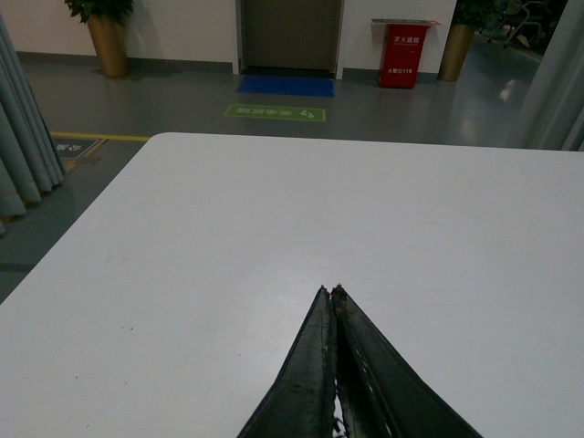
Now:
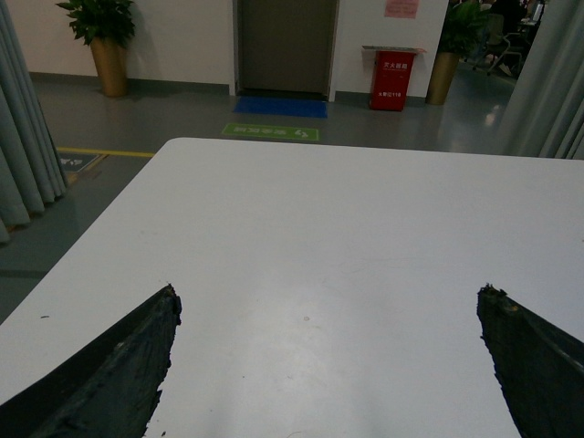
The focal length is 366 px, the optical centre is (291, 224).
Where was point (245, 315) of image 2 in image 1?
[224, 376]
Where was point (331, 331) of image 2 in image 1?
hidden
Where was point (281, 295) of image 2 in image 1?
[269, 346]
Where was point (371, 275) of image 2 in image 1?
[378, 315]
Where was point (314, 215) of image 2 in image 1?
[313, 232]
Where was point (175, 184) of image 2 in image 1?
[158, 193]
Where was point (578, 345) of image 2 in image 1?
on the gripper
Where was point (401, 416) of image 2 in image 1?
out of view
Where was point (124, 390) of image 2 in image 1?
on the gripper
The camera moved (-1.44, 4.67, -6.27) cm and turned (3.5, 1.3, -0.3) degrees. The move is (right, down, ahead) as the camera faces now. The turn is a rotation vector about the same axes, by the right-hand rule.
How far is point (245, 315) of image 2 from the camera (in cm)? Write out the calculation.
Match in image 1: (224, 376)
Lens distortion: small
Without the rotation = (224, 376) rotated by (-3.5, -1.3, 0.3) degrees = (212, 403)
Disparity in y = 403 - 315 = 88 px
Pixels from centre = 403 - 224 = 179 px
Depth = (focal length · move down - pixels from centre · move ahead) / disparity = (366 · 4.67 - 179 · (-6.27)) / 88 = (1709.22 - (-1122.33)) / 88 = 2831.55 / 88 = 32.2 cm
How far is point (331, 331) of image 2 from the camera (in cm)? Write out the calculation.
Match in image 1: hidden, so can't triangulate
Depth ≈ 30.6 cm
